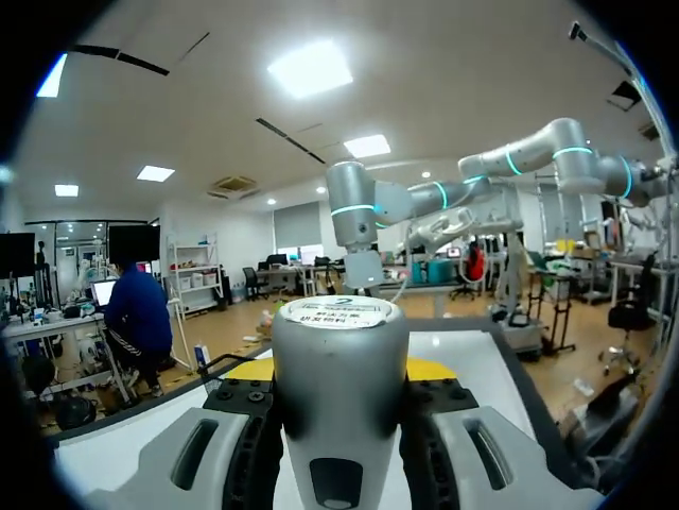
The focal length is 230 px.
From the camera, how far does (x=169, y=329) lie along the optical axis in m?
1.157

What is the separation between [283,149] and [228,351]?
2.854 meters

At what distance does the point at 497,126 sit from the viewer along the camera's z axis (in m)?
2.188

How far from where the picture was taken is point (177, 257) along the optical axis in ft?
12.462

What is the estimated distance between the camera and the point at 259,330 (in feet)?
8.690

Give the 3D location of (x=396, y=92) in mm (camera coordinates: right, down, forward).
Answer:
(540, -1800, 1835)

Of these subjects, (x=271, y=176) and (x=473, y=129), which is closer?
(x=473, y=129)

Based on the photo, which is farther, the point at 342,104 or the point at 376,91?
the point at 342,104

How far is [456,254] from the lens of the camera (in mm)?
4750

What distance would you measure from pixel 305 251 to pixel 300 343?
554.0 cm

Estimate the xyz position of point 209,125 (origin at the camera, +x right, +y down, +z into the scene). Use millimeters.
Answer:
(-1593, -1611, 1917)

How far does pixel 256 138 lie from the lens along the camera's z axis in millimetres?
2501

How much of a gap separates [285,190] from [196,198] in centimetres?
212.4

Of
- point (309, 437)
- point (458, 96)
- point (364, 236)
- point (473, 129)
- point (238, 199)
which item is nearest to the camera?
point (309, 437)

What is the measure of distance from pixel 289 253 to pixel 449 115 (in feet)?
15.425

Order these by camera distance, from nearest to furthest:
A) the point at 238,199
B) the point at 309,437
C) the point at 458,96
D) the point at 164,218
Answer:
the point at 309,437
the point at 458,96
the point at 164,218
the point at 238,199

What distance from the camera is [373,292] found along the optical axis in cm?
54.7

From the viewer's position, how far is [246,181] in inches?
153.38

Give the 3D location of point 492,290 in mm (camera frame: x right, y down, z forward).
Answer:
(3032, 564, 3883)

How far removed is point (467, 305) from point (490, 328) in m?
3.179

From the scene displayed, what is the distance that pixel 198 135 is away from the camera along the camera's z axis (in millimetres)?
2027

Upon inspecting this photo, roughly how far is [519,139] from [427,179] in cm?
232.4

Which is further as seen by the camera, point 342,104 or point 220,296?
point 220,296
